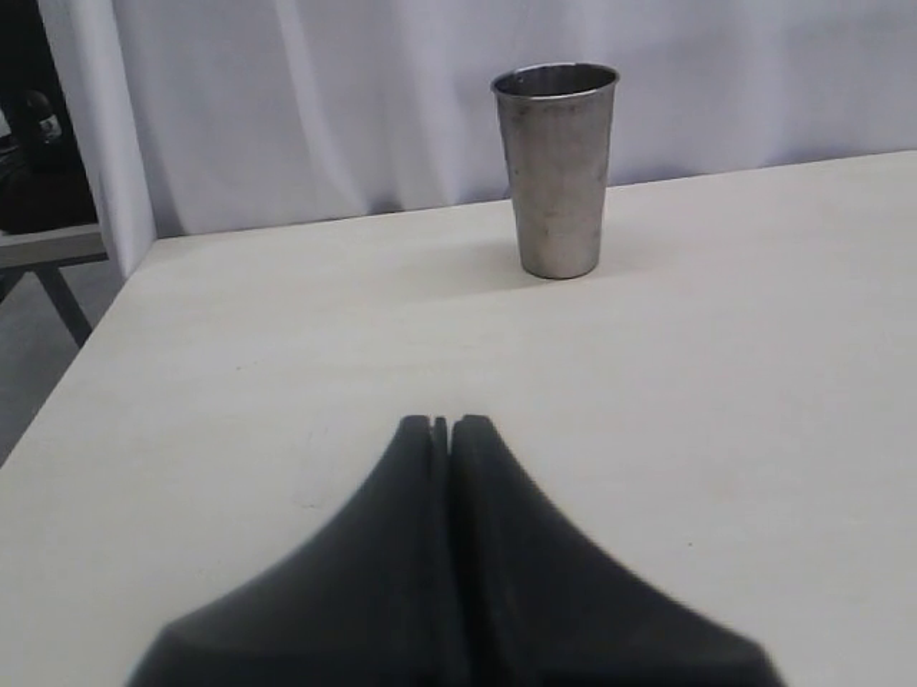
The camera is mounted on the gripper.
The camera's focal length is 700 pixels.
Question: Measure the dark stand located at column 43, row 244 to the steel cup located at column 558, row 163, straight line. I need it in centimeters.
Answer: 60.0 cm

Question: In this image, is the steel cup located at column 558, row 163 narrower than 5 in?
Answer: yes

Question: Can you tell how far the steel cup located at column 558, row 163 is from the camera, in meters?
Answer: 0.485 m

